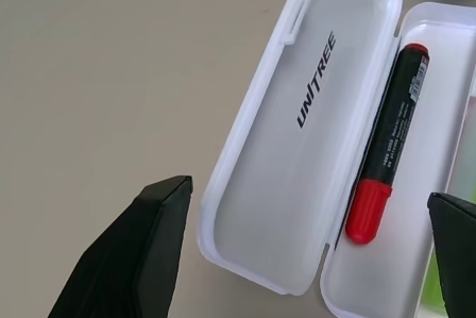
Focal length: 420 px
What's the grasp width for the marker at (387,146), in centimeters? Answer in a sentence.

The width of the marker at (387,146) is 1.8 cm.

